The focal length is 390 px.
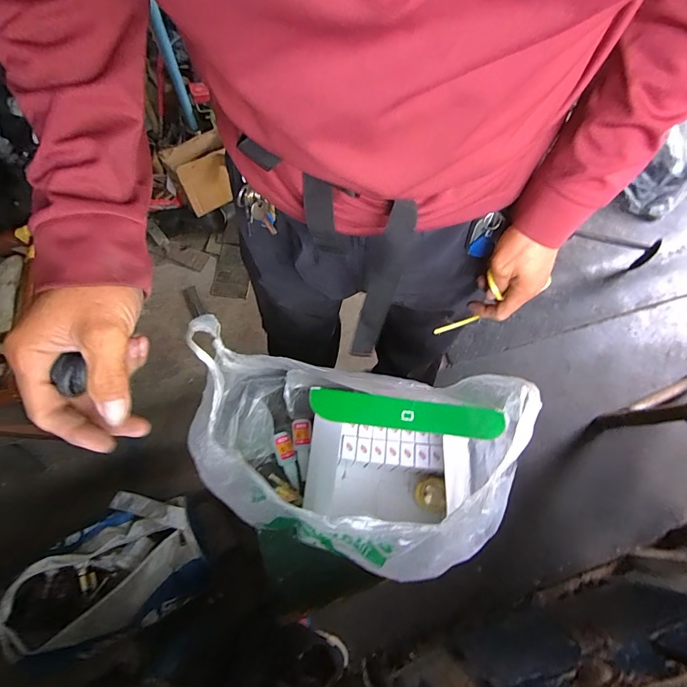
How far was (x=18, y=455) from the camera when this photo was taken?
0.94 m

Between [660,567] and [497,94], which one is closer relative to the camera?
[497,94]

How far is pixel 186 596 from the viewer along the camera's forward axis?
0.69 meters

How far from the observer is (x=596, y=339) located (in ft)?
3.65

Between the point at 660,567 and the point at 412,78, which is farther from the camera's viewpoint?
the point at 660,567

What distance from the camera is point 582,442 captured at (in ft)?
3.42

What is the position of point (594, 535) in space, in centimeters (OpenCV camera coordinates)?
(59.6, 45.5, 93.6)

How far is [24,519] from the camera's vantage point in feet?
2.83

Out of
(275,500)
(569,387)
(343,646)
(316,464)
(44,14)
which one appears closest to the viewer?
(44,14)

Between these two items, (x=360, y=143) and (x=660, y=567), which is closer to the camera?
(x=360, y=143)

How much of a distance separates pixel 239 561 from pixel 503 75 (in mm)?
928

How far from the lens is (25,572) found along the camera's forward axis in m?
0.62

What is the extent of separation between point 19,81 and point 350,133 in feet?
0.72

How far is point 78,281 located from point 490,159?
0.963 ft

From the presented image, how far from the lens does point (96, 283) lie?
25.3 centimetres

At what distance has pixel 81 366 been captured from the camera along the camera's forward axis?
25.6cm

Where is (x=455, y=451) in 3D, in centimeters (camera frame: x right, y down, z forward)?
(16.4, 15.8, 57.5)

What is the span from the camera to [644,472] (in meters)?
0.97

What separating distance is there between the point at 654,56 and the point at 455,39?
7.86 inches

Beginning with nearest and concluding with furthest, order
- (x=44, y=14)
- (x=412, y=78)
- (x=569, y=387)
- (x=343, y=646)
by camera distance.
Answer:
(x=412, y=78) < (x=44, y=14) < (x=343, y=646) < (x=569, y=387)

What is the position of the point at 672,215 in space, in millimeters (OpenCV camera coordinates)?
(1025, -397, 1228)

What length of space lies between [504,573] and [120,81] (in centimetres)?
112.5

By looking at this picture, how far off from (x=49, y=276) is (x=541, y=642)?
1004mm
